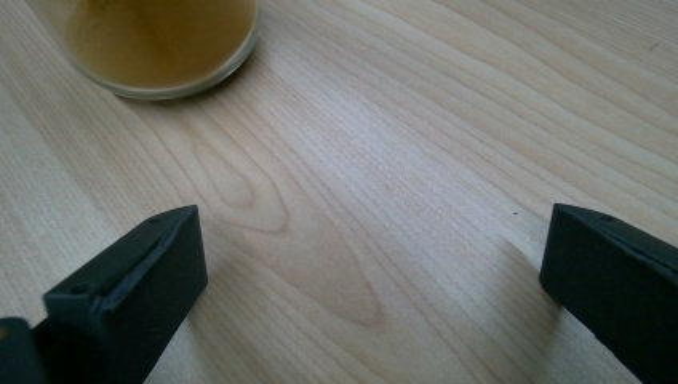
Q1. The point at (23, 28) or the point at (435, 208): which one is nearer the camera?
A1. point at (435, 208)

Q2. Depth to the point at (88, 104), please. In meters, please. A rough figure will do.
A2. 0.15

Q3. The point at (23, 28) is how far from the point at (131, 125) (meters)? A rough figure will do.
A3. 0.09

Q4. depth of the point at (131, 125)
In meters, please. A rough figure will do.
A4. 0.14

Q5. Please estimate how far the point at (189, 152) lies from the point at (88, 104). In meters, please. A rough figure will do.
A5. 0.05

Q6. Is the point at (189, 152) more than 0.061 meters from where the picture was taken? (Y/N)
A6. Y

Q7. Camera-to-point at (232, 98) range (meters)? A rough figure will do.
A7. 0.15

